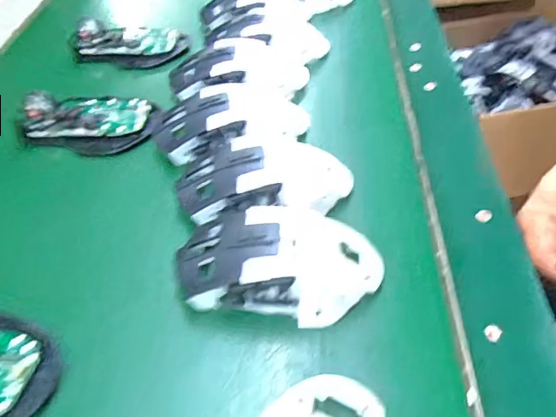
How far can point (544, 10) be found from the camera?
4.033 feet

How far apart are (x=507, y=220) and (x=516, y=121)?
0.745m

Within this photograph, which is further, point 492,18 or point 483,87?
point 492,18

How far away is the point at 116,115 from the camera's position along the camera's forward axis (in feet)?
1.306

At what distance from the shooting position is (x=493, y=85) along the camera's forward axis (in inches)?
41.33

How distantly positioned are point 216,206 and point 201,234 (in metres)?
0.023

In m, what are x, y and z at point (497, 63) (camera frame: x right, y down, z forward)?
(0.488, -0.323, 1.090)

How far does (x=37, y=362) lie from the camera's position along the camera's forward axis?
25.2 cm

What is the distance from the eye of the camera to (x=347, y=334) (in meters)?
0.268

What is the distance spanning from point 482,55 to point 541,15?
260mm

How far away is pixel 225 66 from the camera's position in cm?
40.1

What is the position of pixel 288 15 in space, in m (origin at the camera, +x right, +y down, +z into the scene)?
(0.011, -0.195, 0.495)

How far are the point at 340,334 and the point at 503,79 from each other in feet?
3.187

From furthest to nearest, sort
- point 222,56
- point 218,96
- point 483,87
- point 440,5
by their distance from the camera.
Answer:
point 440,5
point 483,87
point 222,56
point 218,96

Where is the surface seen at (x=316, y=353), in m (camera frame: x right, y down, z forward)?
(0.020, 0.076, 0.257)

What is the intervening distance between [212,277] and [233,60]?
213mm

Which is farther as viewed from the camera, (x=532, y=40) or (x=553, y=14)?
(x=553, y=14)

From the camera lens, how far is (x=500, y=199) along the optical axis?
12.89 inches

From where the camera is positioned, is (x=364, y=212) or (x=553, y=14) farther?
(x=553, y=14)

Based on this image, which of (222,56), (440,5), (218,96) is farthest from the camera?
(440,5)

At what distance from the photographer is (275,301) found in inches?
10.69

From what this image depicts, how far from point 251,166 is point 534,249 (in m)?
0.224

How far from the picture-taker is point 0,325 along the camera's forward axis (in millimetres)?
272
